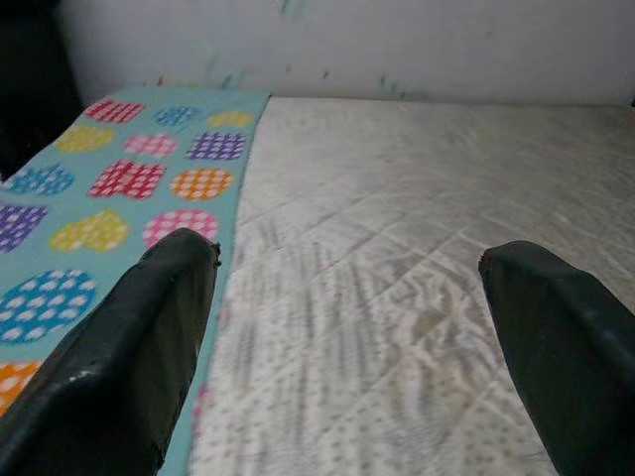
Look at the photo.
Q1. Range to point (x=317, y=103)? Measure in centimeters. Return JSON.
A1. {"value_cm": 125.4}

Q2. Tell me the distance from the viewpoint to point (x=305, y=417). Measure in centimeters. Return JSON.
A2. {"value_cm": 45.8}

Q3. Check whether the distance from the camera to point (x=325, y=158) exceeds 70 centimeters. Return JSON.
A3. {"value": true}

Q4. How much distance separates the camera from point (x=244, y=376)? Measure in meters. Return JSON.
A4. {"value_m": 0.498}

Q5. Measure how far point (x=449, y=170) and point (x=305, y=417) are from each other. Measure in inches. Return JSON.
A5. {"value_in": 26.8}

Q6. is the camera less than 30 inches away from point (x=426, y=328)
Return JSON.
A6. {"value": true}

